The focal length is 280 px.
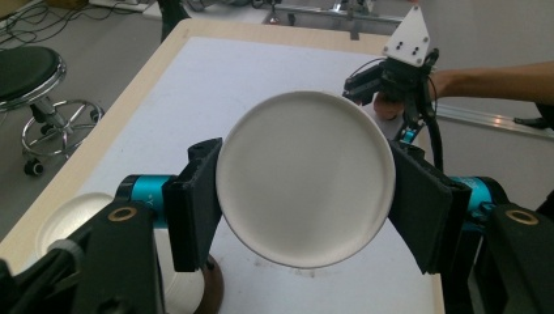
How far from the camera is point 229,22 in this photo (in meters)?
0.726

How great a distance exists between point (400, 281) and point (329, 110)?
1.075 ft

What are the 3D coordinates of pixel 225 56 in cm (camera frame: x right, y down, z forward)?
(-11.4, -22.0, 62.4)

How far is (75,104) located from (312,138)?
1673mm

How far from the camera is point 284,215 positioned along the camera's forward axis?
90 mm

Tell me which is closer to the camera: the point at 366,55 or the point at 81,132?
the point at 366,55

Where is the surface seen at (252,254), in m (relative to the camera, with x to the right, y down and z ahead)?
(-0.031, 0.125, 0.364)

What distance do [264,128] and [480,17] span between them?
2.487 meters

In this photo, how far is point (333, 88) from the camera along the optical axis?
55.6 centimetres

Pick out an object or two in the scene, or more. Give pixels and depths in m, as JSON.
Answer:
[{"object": "white cup", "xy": [305, 179], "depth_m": 0.091}]

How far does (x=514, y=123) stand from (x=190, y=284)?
1.651m

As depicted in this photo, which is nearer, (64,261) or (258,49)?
(64,261)

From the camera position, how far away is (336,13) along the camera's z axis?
5.864 feet

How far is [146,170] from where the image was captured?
0.447 meters

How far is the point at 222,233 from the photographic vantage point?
1.257ft

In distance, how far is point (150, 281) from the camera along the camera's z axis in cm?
5.0

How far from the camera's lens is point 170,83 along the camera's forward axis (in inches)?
22.61

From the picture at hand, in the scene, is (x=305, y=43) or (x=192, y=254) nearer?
(x=192, y=254)
